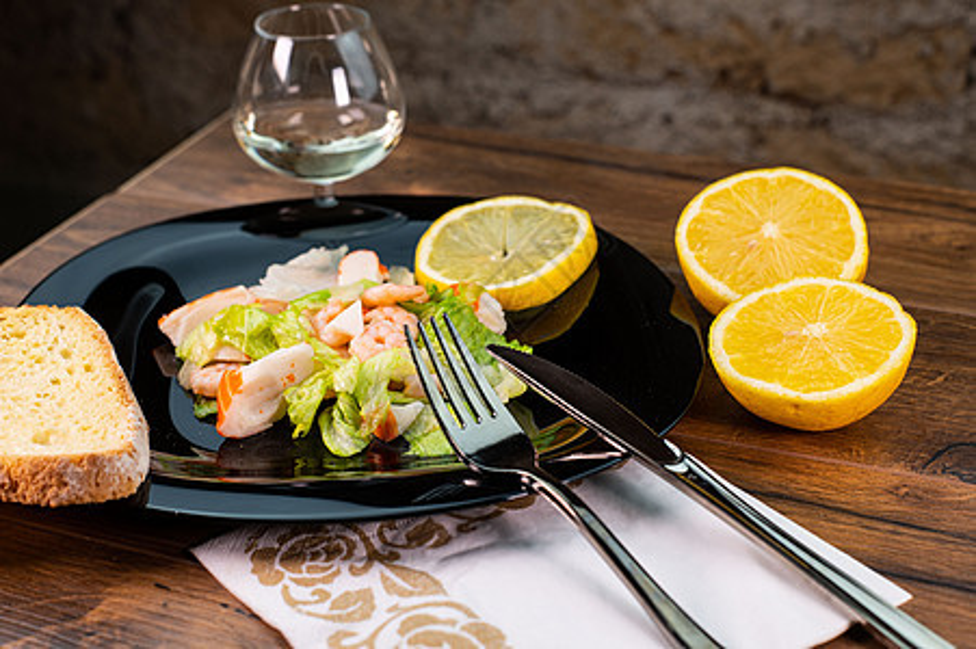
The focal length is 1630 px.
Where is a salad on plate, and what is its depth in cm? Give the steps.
Pixel: (327, 351)
Endpoints: (176, 351), (526, 347)
Size in the image = √((526 - 176)² + (351 - 347)²) = 350 px
Physical size ≈ 12.6 cm
Depth = focal length × physical size / size in the image = 1630 × 12.6 / 350 = 58.7 cm
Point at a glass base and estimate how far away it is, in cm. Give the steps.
Pixel: (325, 219)
Endpoints: (243, 226), (405, 217)
Size in the image = √((405 - 243)² + (226 - 217)²) = 162 px
Physical size ≈ 7.2 cm
Depth = focal length × physical size / size in the image = 1630 × 7.2 / 162 = 72.4 cm
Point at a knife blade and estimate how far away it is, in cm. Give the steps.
Pixel: (589, 405)
Endpoints: (492, 345), (680, 461)
Size in the image = √((680 - 492)² + (461 - 345)²) = 221 px
Physical size ≈ 7.5 cm
Depth = focal length × physical size / size in the image = 1630 × 7.5 / 221 = 55.3 cm
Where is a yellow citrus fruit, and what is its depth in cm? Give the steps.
Pixel: (812, 351)
Endpoints: (710, 355), (914, 345)
Size in the image = √((914 - 710)² + (355 - 345)²) = 204 px
Physical size ≈ 7.2 cm
Depth = focal length × physical size / size in the image = 1630 × 7.2 / 204 = 57.5 cm
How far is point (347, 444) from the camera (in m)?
0.549
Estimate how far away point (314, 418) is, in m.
0.567
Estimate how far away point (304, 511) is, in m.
0.508
